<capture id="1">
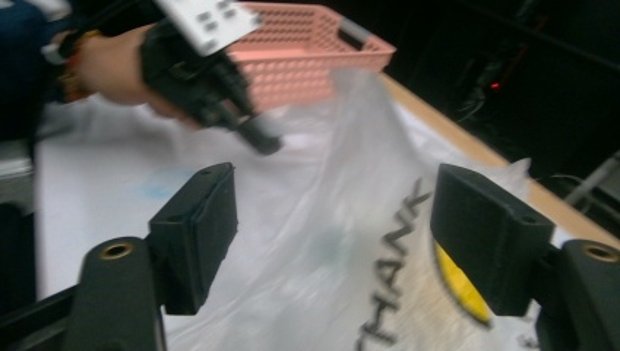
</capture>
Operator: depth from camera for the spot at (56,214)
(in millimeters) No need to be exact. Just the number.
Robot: 260
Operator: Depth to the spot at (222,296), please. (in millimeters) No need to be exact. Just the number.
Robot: 239
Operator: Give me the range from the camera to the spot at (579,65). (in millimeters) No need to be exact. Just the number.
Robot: 886
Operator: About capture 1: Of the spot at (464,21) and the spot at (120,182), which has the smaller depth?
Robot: spot at (120,182)
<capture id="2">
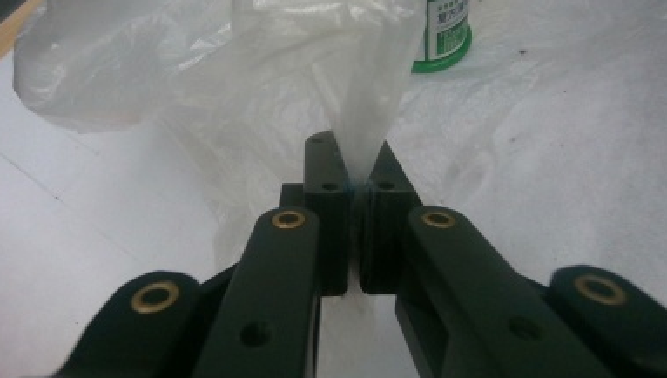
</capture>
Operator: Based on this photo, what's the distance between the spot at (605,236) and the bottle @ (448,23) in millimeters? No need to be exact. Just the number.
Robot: 98
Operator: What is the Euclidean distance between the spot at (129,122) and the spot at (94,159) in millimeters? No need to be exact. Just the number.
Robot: 27
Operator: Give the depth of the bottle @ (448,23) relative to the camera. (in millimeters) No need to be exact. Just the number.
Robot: 156
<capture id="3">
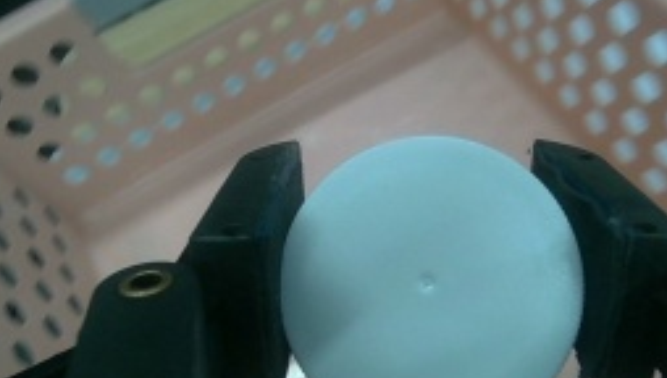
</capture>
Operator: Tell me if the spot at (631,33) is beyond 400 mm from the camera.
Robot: No
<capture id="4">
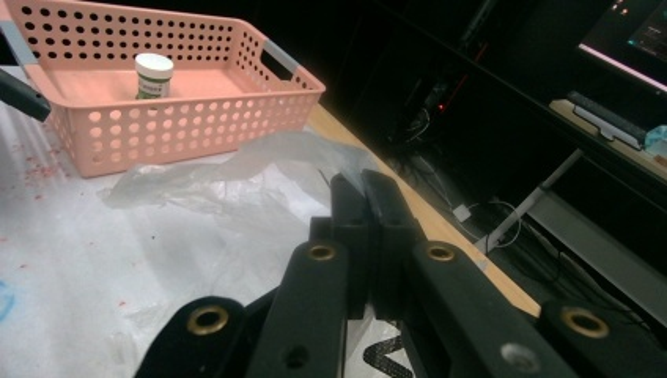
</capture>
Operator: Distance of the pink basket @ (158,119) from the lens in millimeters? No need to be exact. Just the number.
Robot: 311
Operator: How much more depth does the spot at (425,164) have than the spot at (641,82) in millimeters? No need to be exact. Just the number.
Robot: 885
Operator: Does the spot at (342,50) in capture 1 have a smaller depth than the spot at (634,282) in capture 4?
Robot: Yes
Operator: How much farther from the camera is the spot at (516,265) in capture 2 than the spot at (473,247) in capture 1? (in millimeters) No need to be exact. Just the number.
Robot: 44
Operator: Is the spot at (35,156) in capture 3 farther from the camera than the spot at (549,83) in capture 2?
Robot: Yes
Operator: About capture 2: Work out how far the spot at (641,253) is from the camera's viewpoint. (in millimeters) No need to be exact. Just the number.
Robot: 122
